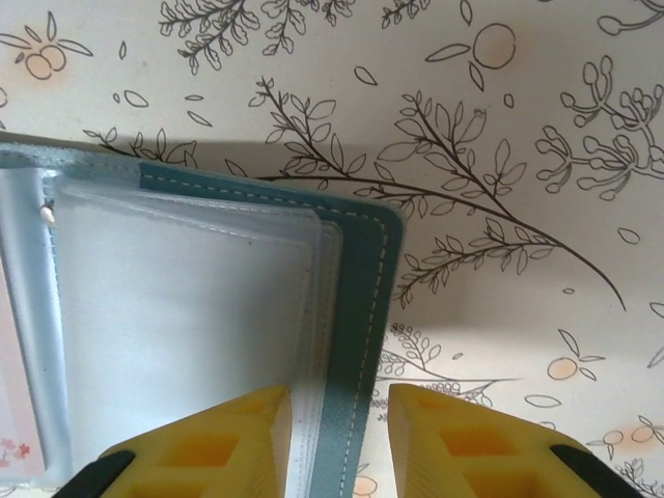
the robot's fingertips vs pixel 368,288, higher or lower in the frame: lower
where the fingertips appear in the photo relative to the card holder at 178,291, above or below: below
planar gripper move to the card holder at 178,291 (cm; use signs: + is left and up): 3.6, 2.5
